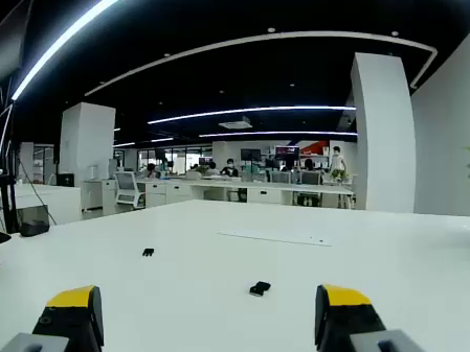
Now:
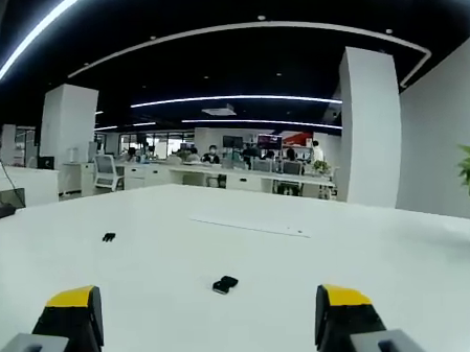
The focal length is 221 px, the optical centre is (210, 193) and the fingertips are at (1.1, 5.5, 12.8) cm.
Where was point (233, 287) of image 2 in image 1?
[267, 290]
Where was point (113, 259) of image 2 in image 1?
[152, 272]
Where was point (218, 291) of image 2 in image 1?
[254, 295]
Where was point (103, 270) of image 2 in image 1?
[142, 281]
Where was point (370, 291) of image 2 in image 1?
[376, 295]
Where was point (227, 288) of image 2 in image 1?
[262, 292]
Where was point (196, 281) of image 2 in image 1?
[231, 289]
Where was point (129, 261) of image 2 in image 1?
[167, 273]
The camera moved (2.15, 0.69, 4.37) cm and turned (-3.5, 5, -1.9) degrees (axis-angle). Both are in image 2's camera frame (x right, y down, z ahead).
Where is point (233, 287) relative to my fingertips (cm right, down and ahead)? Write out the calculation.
Match in image 1: (267, 290)
Lens distortion: too large to triangulate
Depth by eye ≈ 25.7 cm
Right of the camera ≈ 2.9 cm
Down from the camera ≈ 11.7 cm
Offset = (right, down, depth) - fingertips = (2.9, 11.7, 25.7) - (1.1, 5.5, 12.8) = (1.8, 6.2, 12.9) cm
Between the fingers? no
